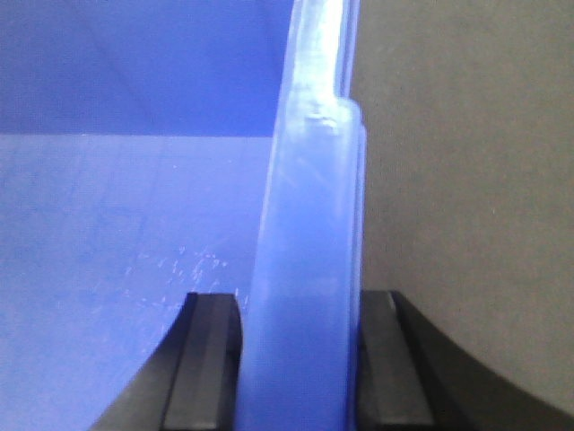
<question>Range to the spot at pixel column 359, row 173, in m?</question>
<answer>0.105 meters.</answer>
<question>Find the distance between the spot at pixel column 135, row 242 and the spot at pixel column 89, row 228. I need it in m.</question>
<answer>0.037 meters.</answer>
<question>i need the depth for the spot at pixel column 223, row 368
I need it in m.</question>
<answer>0.082 meters.</answer>
